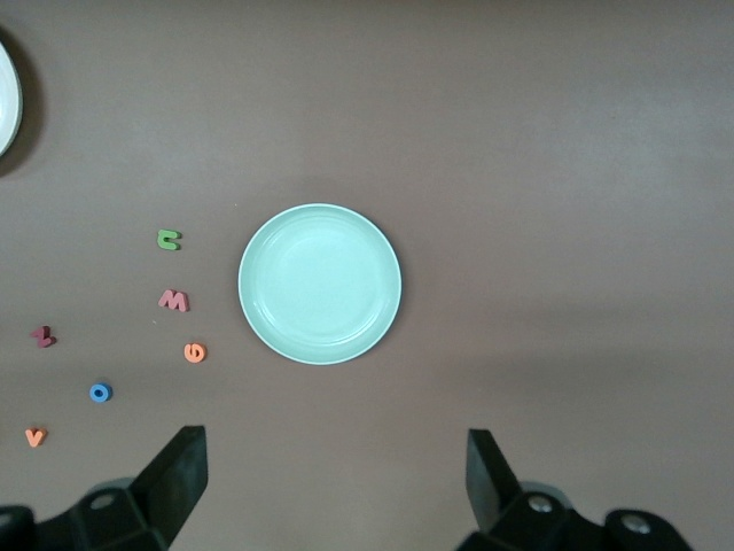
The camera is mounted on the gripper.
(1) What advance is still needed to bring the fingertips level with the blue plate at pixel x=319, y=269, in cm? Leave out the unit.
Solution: 39.7
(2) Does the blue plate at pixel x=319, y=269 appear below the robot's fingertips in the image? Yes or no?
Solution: No
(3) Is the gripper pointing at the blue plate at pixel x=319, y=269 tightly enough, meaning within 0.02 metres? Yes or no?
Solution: No
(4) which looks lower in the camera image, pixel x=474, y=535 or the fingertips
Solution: Pixel x=474, y=535
